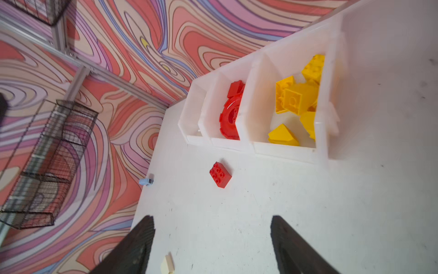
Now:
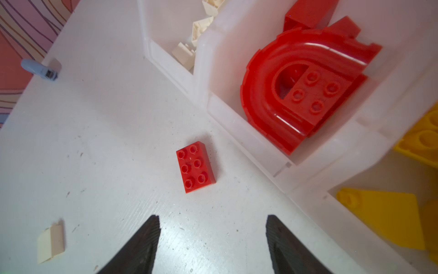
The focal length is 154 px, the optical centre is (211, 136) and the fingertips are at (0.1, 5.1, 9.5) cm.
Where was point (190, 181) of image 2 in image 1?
[217, 178]
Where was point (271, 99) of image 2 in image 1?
[230, 126]
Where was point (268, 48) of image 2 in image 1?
[223, 111]
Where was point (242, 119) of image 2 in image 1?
[222, 138]
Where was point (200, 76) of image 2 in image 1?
[204, 134]
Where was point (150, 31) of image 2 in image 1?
[185, 132]
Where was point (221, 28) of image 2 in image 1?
[202, 115]
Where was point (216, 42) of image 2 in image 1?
[202, 120]
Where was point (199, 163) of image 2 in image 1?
[218, 169]
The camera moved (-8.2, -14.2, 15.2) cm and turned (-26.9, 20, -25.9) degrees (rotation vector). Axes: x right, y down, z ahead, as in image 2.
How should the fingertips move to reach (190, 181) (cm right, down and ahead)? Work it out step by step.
Same point in image 1: (217, 178)
Lens distortion: small
Without the rotation = (217, 178) rotated by (26.9, -20, 25.9) degrees = (159, 92)
Parallax in y = 92 - 181 = -89 px
Pixels from centre = 92 - 136 = -44 px
Depth = (focal length * move down - pixels from centre * move ahead) / parallax = (154 * (-14.2) - (-44) * 15.2) / (-89) = (-2186.8 - (-668.8)) / (-89) = -1518 / (-89) = 17.1 cm
Right of the camera: about -2.3 cm
Down from the camera: about 4.6 cm
From the fingertips = (right, down, depth) - fingertips = (-2.3, 4.6, 17.1) - (0.1, 5.1, 9.5) = (-2.4, -0.5, 7.6) cm
Between the fingers? no
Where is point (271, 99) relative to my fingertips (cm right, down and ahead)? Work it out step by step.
Same point in image 1: (230, 126)
Lens distortion: small
Without the rotation = (230, 126) rotated by (26.9, -20, 25.9) degrees = (197, 45)
Parallax in x = 197 - 271 = -74 px
Pixels from centre = 197 - 211 = -14 px
Depth = (focal length * move right - pixels from centre * move ahead) / parallax = (154 * (-8.2) - (-14) * 15.2) / (-74) = (-1262.8 - (-212.8)) / (-74) = -1050 / (-74) = 14.2 cm
Right of the camera: about 5.6 cm
Down from the camera: about -3.2 cm
From the fingertips = (right, down, depth) - fingertips = (5.6, -3.2, 14.2) - (0.1, 5.1, 9.5) = (5.5, -8.3, 4.7) cm
Between the fingers? no
